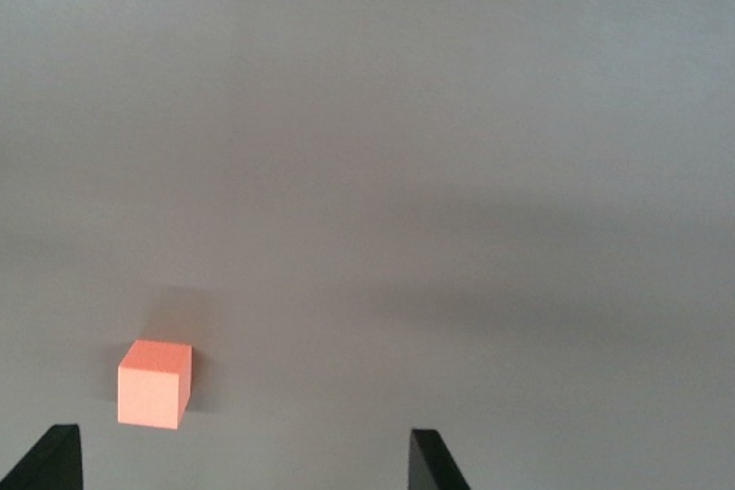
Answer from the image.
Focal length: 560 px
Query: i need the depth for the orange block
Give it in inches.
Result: ~21.2 in.
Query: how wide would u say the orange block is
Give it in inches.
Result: ~2.7 in.
